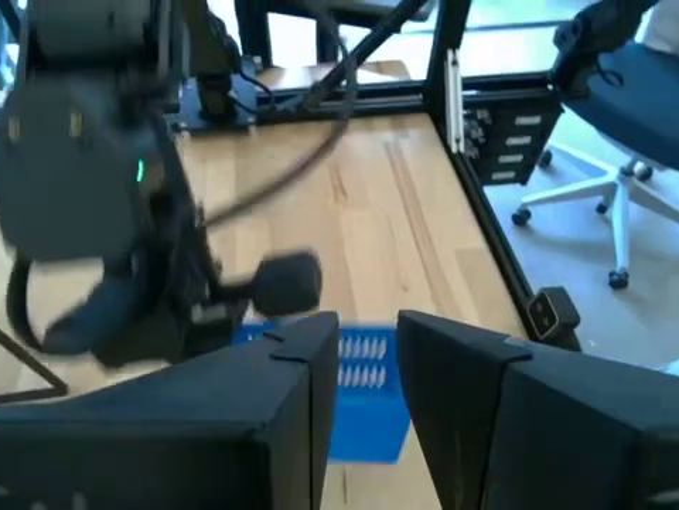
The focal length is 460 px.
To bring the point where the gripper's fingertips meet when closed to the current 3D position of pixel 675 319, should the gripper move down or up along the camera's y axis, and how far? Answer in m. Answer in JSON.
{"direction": "down", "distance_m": 0.177}

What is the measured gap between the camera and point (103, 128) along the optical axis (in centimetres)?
20.2

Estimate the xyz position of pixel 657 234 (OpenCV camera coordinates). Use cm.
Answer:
(111.9, -7.2, 164.1)

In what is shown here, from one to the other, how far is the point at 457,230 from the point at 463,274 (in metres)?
0.076

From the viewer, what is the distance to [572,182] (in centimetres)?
180.7

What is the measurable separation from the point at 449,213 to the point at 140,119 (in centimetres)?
51.5

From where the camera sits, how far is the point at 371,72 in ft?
2.868

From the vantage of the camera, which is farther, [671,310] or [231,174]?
[671,310]

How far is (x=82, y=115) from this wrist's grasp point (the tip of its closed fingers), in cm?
17.0

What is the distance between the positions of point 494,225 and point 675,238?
1375 millimetres

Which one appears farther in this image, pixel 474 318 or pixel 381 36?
pixel 381 36

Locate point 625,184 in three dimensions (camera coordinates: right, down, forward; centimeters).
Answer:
(97.9, -24.0, 159.2)

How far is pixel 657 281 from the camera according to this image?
1.508 metres

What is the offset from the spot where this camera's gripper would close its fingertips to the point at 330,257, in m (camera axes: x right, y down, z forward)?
(-0.019, -0.017, 0.497)

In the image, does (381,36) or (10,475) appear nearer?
(10,475)

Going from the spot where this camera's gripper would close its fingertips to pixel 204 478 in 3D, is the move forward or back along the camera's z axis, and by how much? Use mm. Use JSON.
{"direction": "back", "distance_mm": 74}

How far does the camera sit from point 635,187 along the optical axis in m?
1.595

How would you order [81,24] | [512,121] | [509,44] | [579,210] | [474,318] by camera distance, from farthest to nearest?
[509,44], [579,210], [512,121], [474,318], [81,24]

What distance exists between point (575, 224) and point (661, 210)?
0.901ft

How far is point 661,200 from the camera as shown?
1.590 meters

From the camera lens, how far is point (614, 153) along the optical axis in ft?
6.149

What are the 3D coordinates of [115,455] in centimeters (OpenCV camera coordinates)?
(-1.8, 1.6, 3.5)

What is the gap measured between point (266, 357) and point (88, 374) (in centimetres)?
51.2

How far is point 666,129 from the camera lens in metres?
1.236

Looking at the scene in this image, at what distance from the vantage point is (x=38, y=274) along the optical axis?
574mm

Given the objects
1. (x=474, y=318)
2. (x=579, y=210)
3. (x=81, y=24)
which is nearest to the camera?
(x=81, y=24)

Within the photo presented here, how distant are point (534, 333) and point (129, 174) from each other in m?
0.473
